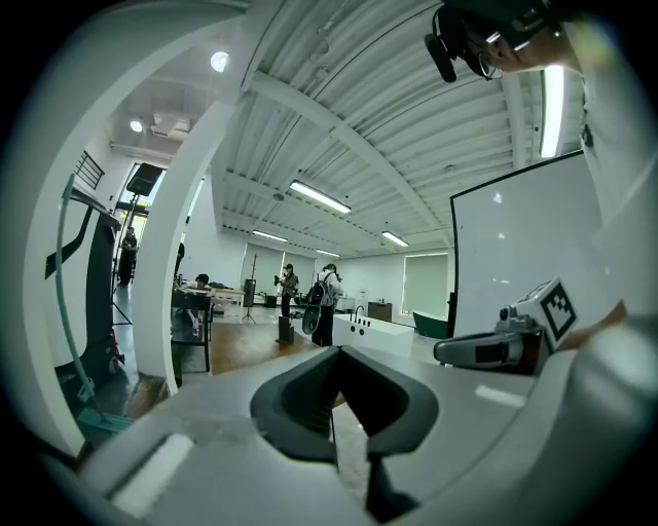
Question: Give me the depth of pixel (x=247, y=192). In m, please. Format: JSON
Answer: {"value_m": 3.00}

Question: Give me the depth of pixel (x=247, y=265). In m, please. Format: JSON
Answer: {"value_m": 4.94}

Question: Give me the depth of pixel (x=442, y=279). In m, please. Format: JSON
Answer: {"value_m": 4.03}

